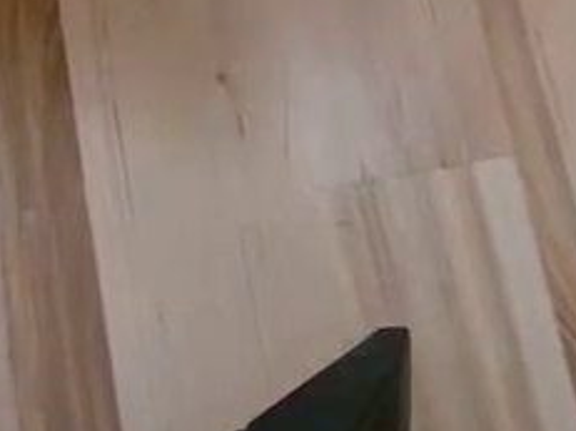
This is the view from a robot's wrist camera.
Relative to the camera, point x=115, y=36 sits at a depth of 0.185 m.
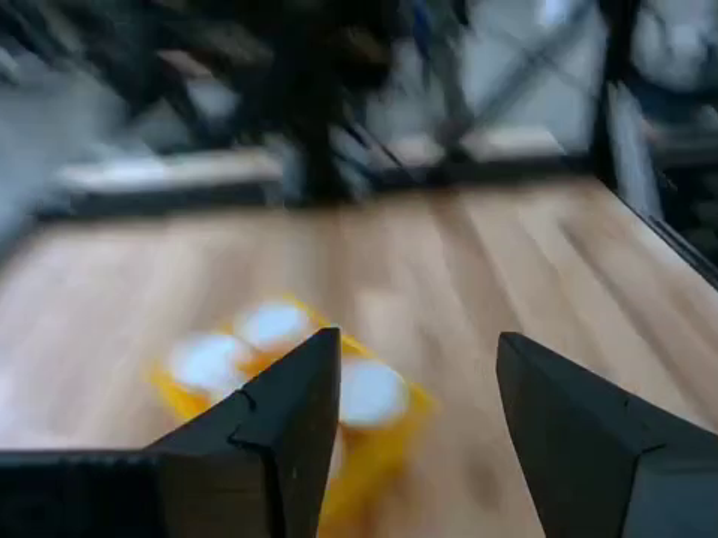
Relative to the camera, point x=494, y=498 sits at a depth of 0.280 m.
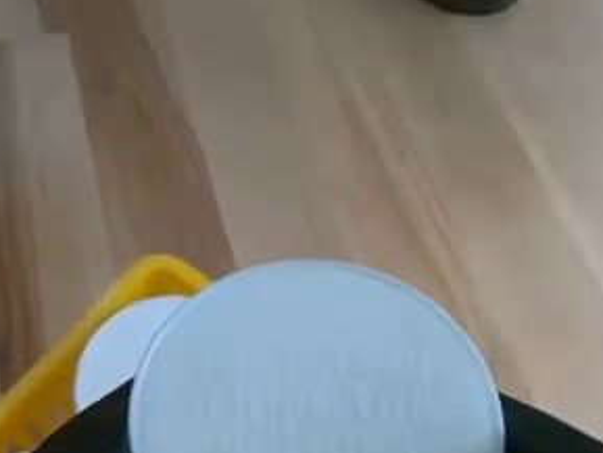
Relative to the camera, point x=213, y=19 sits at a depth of 0.317 m.
